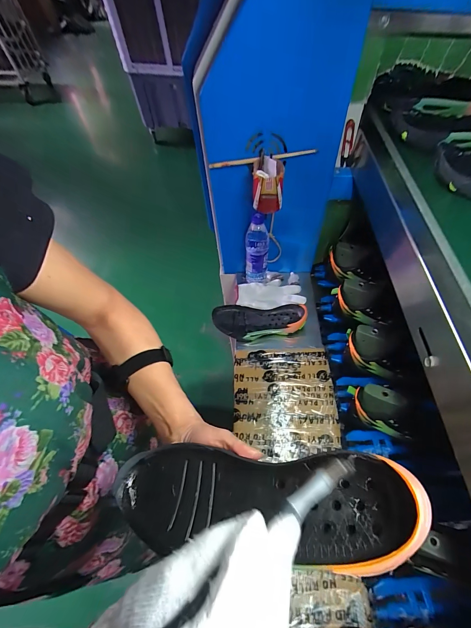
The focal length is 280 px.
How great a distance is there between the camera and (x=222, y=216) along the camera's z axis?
0.784 metres

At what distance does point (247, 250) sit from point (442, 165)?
0.462 metres

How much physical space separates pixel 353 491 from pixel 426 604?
19.65 inches

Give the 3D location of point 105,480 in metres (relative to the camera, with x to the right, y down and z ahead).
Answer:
(-0.155, 0.209, 0.347)

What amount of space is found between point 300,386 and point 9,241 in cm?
57.6

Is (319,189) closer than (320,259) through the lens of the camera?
Yes

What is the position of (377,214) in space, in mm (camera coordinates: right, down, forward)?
(353, -236, 664)

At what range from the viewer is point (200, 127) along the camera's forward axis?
66.0 cm

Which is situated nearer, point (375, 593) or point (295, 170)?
point (375, 593)

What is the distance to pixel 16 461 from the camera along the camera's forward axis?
0.212 meters

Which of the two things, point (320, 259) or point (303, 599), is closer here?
point (303, 599)

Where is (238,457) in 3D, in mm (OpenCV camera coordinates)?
(6, 147, 269)

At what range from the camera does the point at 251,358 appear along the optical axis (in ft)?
2.331

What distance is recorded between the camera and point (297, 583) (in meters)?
0.435

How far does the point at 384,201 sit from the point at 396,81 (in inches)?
10.16

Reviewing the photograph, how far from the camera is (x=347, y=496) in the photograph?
0.686ft

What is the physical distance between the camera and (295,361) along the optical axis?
699mm

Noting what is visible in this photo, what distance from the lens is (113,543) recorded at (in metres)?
0.391

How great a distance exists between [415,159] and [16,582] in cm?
87.6

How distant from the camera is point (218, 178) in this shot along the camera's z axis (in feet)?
2.278

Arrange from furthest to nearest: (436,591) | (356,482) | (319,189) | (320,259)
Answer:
(320,259) → (319,189) → (436,591) → (356,482)

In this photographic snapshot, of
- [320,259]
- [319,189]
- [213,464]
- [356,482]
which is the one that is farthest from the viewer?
[320,259]

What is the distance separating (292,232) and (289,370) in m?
0.384
